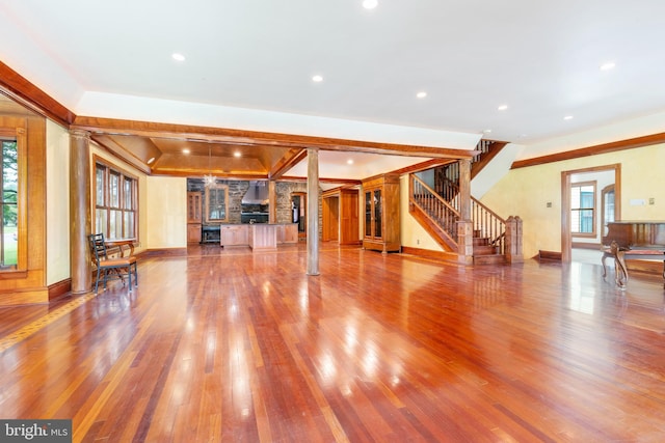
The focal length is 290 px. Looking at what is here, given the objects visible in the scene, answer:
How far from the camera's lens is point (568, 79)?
3996 mm

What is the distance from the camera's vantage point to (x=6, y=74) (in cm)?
293

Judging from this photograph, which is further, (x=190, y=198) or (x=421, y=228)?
(x=190, y=198)

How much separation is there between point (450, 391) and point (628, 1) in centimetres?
356

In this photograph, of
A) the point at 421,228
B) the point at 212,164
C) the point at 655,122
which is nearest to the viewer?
the point at 655,122

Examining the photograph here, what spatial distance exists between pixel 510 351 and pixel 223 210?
39.8 feet

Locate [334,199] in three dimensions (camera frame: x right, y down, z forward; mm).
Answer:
(72, -1010, 13609)

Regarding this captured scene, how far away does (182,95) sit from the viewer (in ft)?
14.5

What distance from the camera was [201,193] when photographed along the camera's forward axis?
1234 cm

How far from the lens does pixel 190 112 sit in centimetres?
477

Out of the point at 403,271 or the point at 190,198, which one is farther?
the point at 190,198

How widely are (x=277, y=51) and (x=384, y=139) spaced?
3.34m

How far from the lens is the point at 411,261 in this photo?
23.8 ft

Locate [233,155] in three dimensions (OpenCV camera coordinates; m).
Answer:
(-3.53, -2.36, 10.45)

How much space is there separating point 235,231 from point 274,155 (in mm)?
3729

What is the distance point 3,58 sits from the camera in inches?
113

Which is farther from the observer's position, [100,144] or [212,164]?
[212,164]

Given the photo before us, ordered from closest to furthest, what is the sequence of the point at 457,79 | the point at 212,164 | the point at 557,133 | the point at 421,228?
the point at 457,79 < the point at 557,133 < the point at 421,228 < the point at 212,164

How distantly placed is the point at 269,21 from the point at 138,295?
3930 mm

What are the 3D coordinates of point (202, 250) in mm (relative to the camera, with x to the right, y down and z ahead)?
(-4457, 994, 10047)

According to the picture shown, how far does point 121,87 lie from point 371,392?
4.92m

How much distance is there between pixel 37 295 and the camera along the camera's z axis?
382 centimetres

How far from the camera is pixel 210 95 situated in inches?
176
